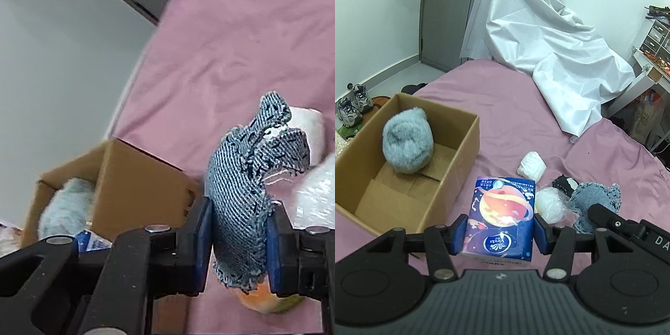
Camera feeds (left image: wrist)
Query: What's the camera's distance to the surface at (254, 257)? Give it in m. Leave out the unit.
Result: 0.134
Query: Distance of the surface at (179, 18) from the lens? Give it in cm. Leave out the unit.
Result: 59.2
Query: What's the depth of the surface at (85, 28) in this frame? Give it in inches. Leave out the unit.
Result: 62.5
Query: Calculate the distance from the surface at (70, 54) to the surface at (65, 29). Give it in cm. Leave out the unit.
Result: 9.0
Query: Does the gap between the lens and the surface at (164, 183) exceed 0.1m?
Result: Yes
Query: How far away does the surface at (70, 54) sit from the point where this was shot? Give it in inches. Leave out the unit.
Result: 61.4
